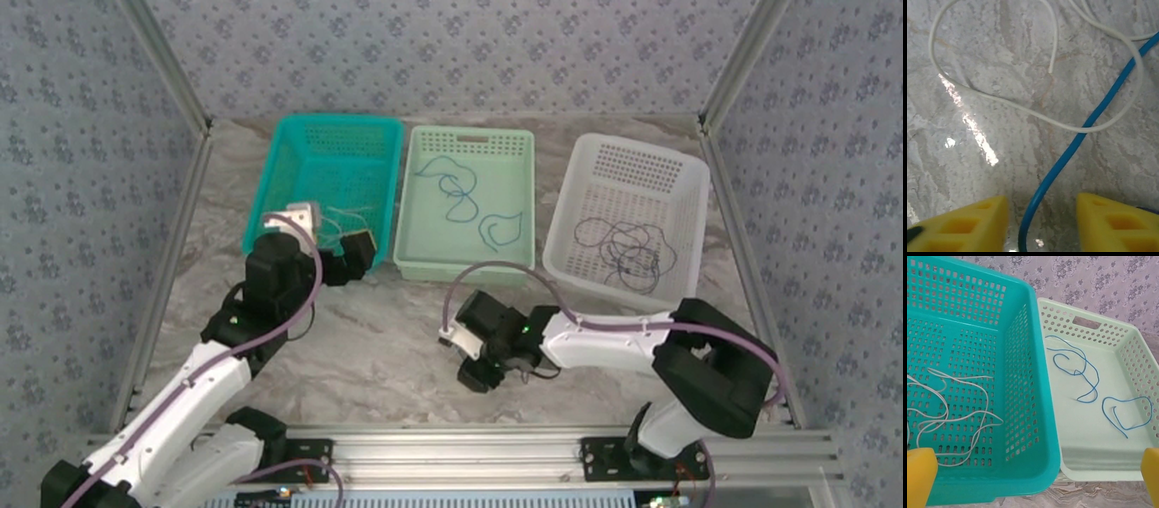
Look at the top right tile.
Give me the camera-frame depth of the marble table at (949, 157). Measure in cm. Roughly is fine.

Approximately 10cm.

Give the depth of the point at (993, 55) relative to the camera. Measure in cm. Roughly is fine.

Approximately 10cm.

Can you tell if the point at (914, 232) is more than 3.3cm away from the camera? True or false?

true

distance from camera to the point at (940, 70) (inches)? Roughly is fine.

Roughly 4in from the viewpoint.

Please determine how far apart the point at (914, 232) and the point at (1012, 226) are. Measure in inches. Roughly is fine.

Roughly 2in in a straight line.

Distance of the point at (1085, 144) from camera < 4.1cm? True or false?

false

